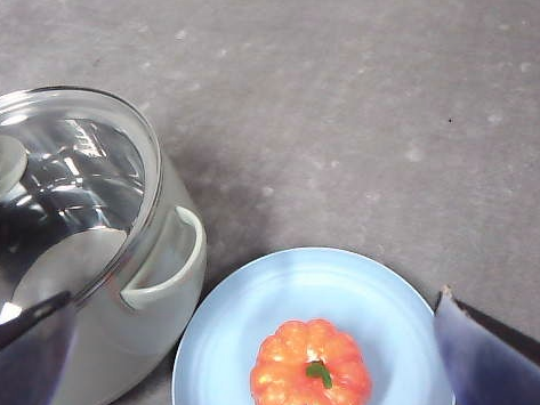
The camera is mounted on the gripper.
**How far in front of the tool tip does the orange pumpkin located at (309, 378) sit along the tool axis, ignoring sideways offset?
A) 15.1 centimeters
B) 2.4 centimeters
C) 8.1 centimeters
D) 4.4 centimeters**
A) 15.1 centimeters

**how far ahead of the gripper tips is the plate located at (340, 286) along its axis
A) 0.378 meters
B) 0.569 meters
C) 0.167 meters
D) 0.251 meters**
D) 0.251 meters

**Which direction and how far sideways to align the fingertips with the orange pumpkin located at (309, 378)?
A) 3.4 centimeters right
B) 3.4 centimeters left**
A) 3.4 centimeters right

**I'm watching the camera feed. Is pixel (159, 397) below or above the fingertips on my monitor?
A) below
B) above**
A) below

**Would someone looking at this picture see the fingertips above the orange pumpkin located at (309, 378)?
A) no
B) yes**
B) yes

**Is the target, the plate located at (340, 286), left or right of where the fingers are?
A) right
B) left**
A) right

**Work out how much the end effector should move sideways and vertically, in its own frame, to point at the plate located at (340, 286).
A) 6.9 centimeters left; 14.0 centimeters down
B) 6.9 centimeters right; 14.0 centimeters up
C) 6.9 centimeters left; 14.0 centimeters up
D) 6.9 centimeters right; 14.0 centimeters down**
D) 6.9 centimeters right; 14.0 centimeters down

